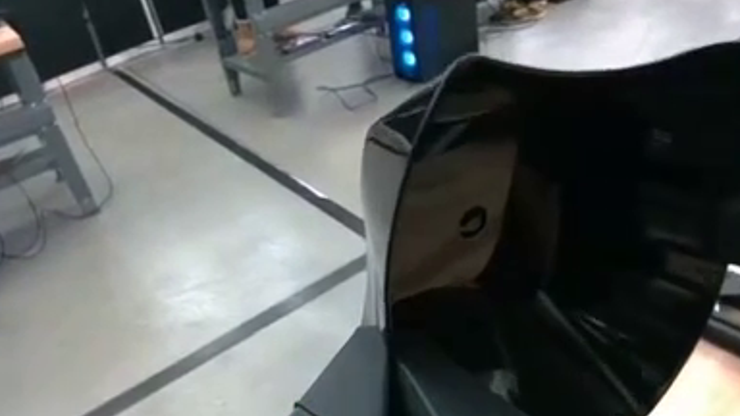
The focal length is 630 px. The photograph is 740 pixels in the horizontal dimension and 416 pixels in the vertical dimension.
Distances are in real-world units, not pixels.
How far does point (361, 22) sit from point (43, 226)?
2.048 m

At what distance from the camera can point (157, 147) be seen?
133.96 inches

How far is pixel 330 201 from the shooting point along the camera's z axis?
263.4cm

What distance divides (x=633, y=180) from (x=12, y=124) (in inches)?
117.05

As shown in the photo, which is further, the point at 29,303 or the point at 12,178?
the point at 12,178

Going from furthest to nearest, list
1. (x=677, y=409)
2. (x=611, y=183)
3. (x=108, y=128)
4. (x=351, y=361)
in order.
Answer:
(x=108, y=128)
(x=677, y=409)
(x=611, y=183)
(x=351, y=361)

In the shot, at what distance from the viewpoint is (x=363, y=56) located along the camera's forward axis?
3.969 meters

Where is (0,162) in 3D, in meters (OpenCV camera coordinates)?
(-1.710, -0.211, 2.810)

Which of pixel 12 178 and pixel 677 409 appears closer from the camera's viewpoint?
pixel 677 409

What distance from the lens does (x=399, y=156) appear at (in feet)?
0.337

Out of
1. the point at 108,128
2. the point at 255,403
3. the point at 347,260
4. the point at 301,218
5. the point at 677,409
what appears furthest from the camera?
the point at 108,128

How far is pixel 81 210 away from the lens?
289.1cm

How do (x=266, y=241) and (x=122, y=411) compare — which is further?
(x=266, y=241)

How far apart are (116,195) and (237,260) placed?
1013mm

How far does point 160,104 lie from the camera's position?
3994 mm

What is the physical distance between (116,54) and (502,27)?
2.847 metres

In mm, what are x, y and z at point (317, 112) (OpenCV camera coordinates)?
(-297, -521, 3479)

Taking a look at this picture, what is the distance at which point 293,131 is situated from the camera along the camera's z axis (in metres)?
3.299

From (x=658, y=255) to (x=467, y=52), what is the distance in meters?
3.695

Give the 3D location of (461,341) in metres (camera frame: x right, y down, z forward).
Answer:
(0.020, 0.030, 0.139)

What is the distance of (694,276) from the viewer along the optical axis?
0.137 m

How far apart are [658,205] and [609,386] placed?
4.3 centimetres

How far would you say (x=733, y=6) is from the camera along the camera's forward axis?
3.848 m
